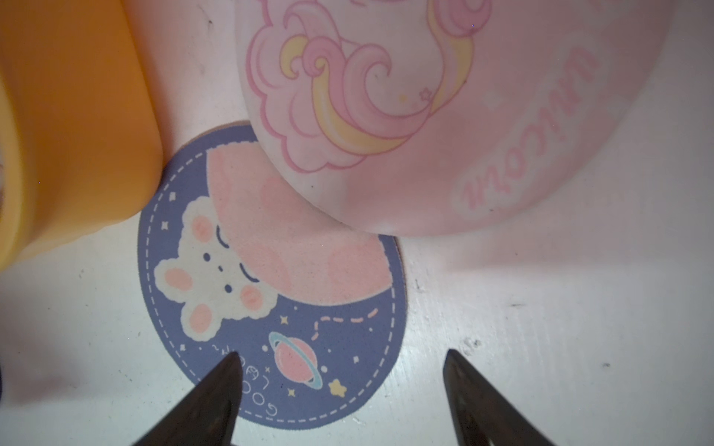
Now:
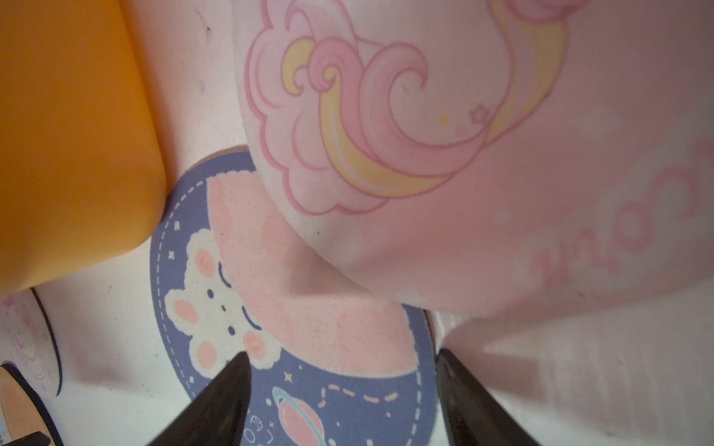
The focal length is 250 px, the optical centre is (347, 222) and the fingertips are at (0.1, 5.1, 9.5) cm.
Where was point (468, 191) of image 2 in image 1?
[420, 147]
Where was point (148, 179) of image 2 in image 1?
[151, 150]
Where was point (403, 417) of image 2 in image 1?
[382, 328]
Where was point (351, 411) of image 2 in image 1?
[340, 335]
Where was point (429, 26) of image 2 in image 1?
[391, 34]
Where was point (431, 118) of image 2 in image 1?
[394, 97]
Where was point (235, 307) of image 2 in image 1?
[232, 265]
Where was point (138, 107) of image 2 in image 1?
[141, 85]
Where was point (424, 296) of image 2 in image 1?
[394, 226]
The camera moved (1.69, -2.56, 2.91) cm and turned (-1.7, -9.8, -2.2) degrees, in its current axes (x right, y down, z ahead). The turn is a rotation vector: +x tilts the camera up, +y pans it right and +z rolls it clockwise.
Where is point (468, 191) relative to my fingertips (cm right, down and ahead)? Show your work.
Same point in image 1: (420, 147)
Lens distortion: small, but non-square pixels can throw off triangulation
Estimated depth: about 8.1 cm
Right of the camera = (x - centre x) * depth / focal length = (468 - 347) * 8.1 / 250 = 3.9 cm
Down from the camera = (y - centre y) * depth / focal length = (191 - 222) * 8.1 / 250 = -1.0 cm
Offset = (right, down, depth) - fingertips = (3.9, -1.0, 8.1) - (0.1, 5.1, 9.5) = (3.8, -6.1, -1.4) cm
If I closed now, would that point be between the fingertips? no
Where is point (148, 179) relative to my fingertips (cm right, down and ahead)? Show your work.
Same point in image 1: (151, 150)
Lens distortion: small
With the camera's turn undone = (151, 150) rotated by (1.7, 9.8, 2.2) degrees = (214, 144)
Parallax in x = 214 - 148 = 66 px
Pixels from centre = 214 - 347 = -133 px
Depth = (focal length * move right - pixels from centre * move ahead) / parallax = (250 * 1.69 - (-133) * 2.91) / 66 = (422.5 - (-387.03)) / 66 = 809.53 / 66 = 12.3 cm
Right of the camera = (x - centre x) * depth / focal length = (148 - 347) * 12.3 / 250 = -9.8 cm
Down from the camera = (y - centre y) * depth / focal length = (179 - 222) * 12.3 / 250 = -2.1 cm
Offset = (right, down, depth) - fingertips = (-9.8, -2.1, 12.3) - (0.1, 5.1, 9.5) = (-9.9, -7.2, 2.8) cm
If I closed now, would that point be between the fingertips? no
